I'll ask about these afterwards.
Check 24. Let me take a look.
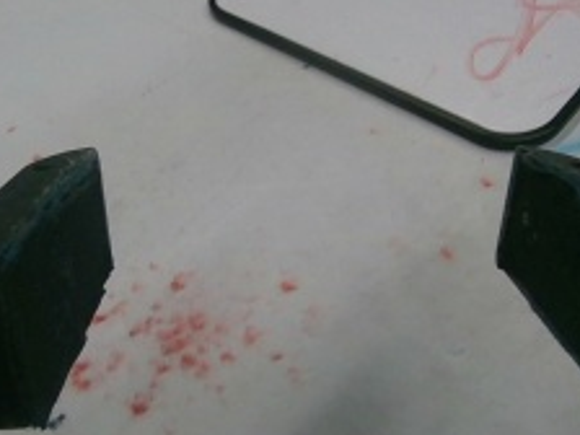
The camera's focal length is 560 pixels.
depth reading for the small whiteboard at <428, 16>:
8.6 inches
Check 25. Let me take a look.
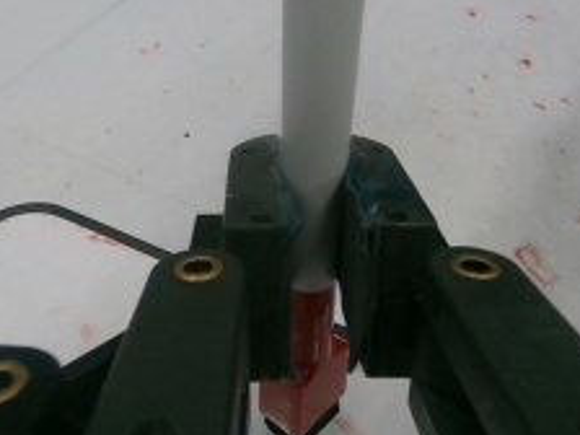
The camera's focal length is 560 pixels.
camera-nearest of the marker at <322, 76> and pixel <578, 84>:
the marker at <322, 76>
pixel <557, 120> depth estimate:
8.2 inches
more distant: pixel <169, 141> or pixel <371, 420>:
pixel <169, 141>
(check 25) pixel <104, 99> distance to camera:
8.1 inches
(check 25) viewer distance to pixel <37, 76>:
8.4 inches
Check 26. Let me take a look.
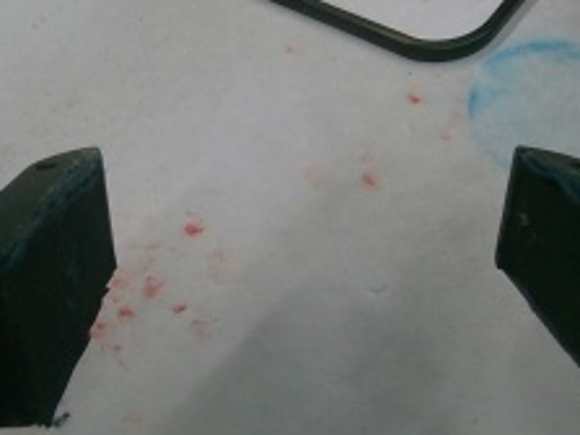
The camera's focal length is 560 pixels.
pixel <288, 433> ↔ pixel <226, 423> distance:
0.6 inches
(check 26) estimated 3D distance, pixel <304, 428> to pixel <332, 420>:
0.3 inches
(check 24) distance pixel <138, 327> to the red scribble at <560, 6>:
7.5 inches
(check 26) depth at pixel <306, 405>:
6.0 inches
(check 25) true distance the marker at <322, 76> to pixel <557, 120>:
6.1 inches
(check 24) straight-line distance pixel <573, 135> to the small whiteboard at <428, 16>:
3.0 inches
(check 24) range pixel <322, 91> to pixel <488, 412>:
4.8 inches
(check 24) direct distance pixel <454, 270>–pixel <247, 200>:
2.6 inches
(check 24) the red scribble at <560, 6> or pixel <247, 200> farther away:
the red scribble at <560, 6>
